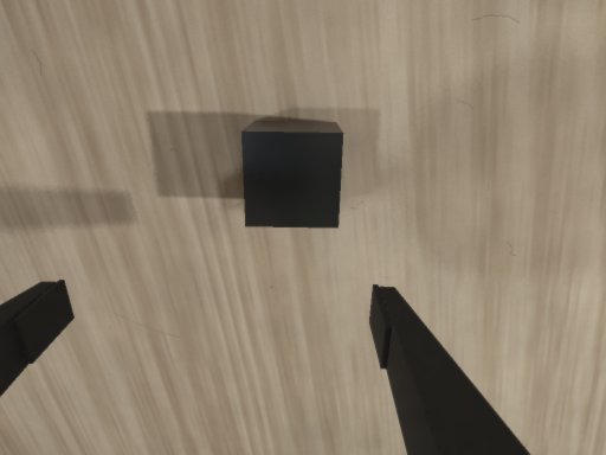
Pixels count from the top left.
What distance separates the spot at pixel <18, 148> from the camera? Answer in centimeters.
19.5 centimetres.
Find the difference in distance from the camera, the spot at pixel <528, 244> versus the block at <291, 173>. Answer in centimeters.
5.4 centimetres.
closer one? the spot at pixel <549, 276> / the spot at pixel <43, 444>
The spot at pixel <549, 276>.
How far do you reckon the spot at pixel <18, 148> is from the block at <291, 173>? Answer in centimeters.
14.6 centimetres.
